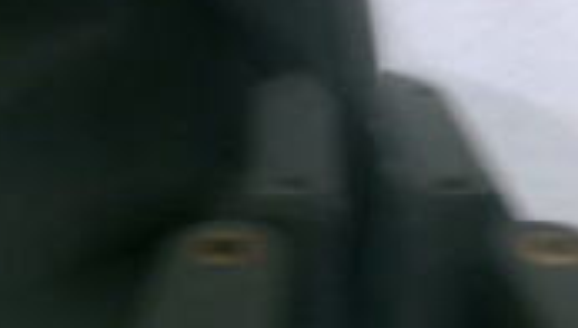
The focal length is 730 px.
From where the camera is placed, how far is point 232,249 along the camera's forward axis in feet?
0.24

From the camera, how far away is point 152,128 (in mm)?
151

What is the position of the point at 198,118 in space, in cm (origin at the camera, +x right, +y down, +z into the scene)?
(-1.9, -1.0, 15.1)

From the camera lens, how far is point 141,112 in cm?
15.3

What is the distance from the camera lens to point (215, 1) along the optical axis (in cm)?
15.2

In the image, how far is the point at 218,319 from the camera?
63 millimetres

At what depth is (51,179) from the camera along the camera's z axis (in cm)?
14.8

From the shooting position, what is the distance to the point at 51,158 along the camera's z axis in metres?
0.15

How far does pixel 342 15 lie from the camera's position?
0.455ft

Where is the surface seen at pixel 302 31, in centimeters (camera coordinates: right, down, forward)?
(0.3, -2.6, 14.2)

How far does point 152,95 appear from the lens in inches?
6.05
